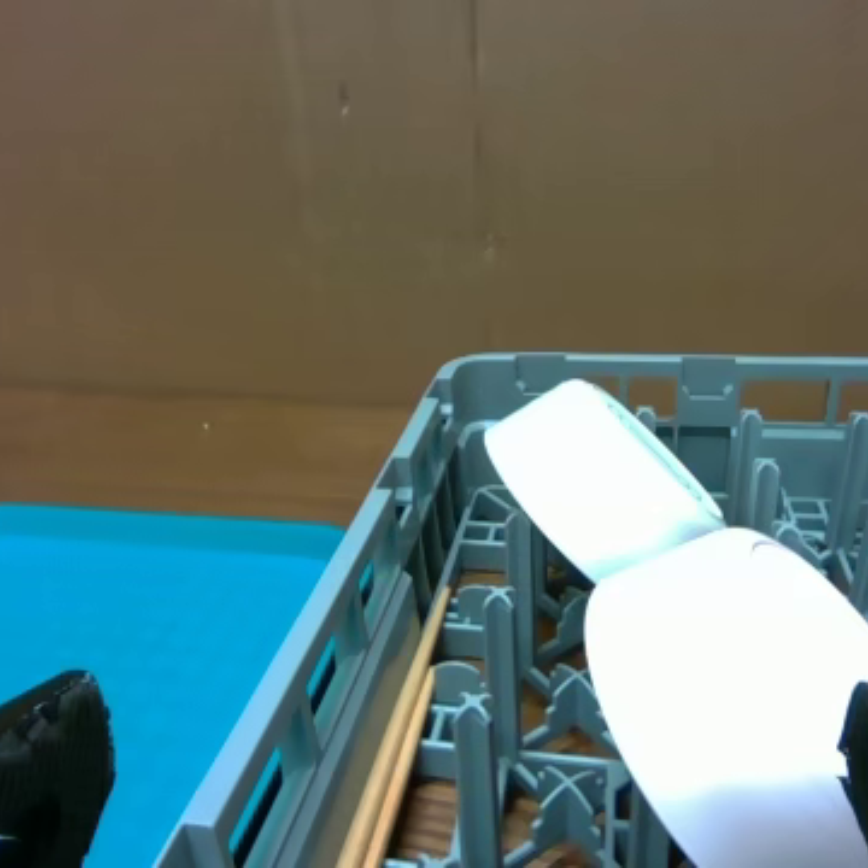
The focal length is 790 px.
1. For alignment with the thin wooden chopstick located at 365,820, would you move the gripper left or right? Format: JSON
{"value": "left"}
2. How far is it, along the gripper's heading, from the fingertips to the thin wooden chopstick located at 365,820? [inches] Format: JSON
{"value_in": 4.6}
